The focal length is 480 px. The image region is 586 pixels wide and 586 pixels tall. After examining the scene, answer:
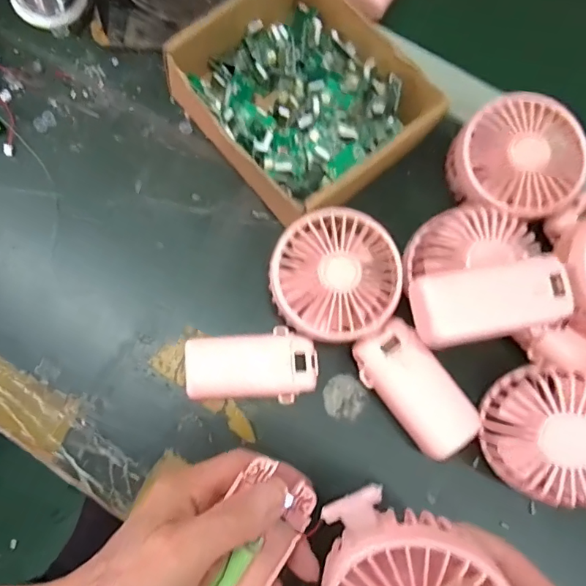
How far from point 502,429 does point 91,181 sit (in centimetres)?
35.1

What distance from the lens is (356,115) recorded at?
15.28 inches

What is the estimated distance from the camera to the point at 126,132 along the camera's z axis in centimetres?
38.5

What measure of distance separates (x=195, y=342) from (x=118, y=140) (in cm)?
18.0

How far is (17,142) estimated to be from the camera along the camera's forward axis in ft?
1.182

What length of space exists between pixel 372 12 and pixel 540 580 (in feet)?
1.393

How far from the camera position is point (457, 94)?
468 millimetres

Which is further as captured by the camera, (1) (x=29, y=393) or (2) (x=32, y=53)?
(2) (x=32, y=53)

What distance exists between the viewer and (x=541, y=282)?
0.331 metres

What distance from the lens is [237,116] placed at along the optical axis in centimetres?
38.5

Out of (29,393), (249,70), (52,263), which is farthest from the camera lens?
(249,70)

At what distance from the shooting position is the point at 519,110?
1.260 feet

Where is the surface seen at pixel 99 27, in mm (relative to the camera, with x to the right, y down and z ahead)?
(-162, -220, 390)

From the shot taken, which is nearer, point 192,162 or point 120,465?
point 120,465

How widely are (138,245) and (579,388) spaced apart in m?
0.317

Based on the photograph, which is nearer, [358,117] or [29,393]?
[29,393]

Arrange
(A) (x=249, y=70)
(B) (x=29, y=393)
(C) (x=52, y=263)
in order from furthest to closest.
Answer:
(A) (x=249, y=70)
(C) (x=52, y=263)
(B) (x=29, y=393)

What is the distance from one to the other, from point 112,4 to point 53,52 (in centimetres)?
6.4

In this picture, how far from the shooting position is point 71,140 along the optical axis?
1.220ft

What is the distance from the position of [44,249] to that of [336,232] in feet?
0.745

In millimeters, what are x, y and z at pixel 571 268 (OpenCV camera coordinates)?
(172, -14, 340)

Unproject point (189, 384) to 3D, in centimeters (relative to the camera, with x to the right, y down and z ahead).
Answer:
(-7.6, 6.6, 33.6)

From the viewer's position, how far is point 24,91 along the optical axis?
1.230 ft
